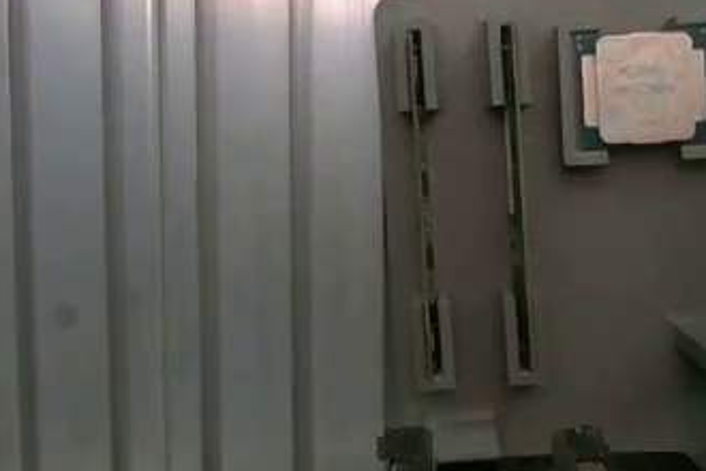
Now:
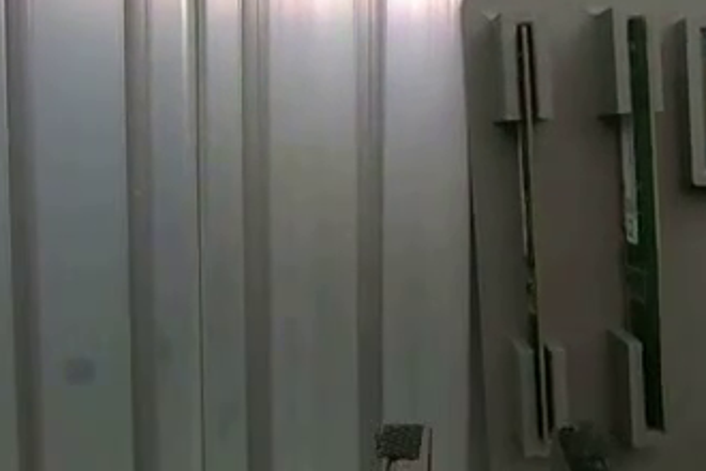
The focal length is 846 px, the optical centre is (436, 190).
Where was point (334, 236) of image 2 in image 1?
[270, 207]
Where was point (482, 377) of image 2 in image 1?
[393, 327]
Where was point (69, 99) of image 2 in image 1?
[58, 95]
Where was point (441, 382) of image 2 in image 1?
[359, 330]
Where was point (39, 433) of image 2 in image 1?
[34, 365]
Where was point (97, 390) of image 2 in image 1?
[80, 331]
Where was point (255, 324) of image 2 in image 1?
[206, 279]
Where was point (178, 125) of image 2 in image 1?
[144, 115]
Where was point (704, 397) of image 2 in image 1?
[582, 347]
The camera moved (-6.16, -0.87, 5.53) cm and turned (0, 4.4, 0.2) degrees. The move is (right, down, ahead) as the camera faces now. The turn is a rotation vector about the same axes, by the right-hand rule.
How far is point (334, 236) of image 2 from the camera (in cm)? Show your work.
Same point in image 1: (270, 207)
Lens distortion: small
Without the rotation = (270, 207) rotated by (0, -4.4, -0.2) degrees = (201, 208)
Disparity in x = 201 − 334 = -133 px
Pixels from centre = 201 − 436 = -235 px
Depth = (focal length × move right − pixels from centre × move ahead) / disparity = (846 × (-6.16) − (-235) × 5.53) / (-133) = (-5211.36 − (-1299.55)) / (-133) = -3911.81 / (-133) = 29.4 cm
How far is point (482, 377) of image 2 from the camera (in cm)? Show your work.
Same point in image 1: (393, 327)
Lens distortion: small
Without the rotation = (393, 327) rotated by (0, -4.4, -0.2) degrees = (328, 328)
Disparity in x = 328 − 482 = -154 px
Pixels from centre = 328 − 436 = -108 px
Depth = (focal length × move right − pixels from centre × move ahead) / disparity = (846 × (-6.16) − (-108) × 5.53) / (-154) = (-5211.36 − (-597.24)) / (-154) = -4614.12 / (-154) = 30.0 cm
